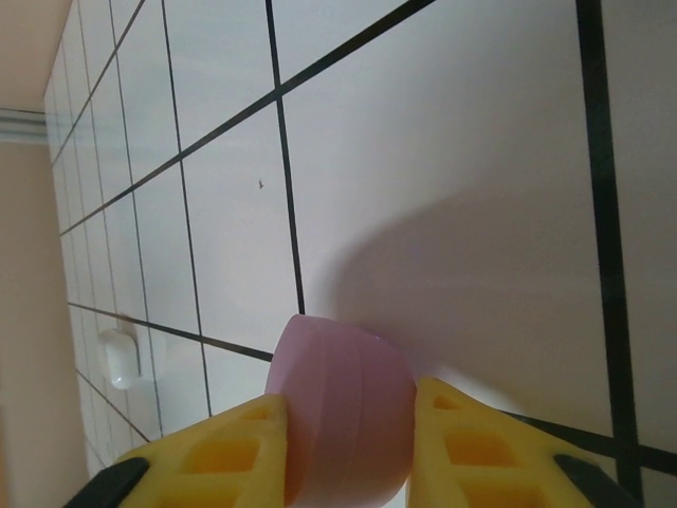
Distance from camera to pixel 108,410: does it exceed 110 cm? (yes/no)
no

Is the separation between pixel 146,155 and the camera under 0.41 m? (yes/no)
yes

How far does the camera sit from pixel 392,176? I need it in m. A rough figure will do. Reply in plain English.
From where the picture was taken, pixel 392,176 is about 0.11 m away.

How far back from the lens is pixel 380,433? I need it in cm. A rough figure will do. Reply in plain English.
Pixel 380,433 sits 8 cm from the camera.

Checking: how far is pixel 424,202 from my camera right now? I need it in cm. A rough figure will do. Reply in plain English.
The distance between the lens and pixel 424,202 is 11 cm.

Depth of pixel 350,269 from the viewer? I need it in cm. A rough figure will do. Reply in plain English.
In this image, the depth of pixel 350,269 is roughly 13 cm.

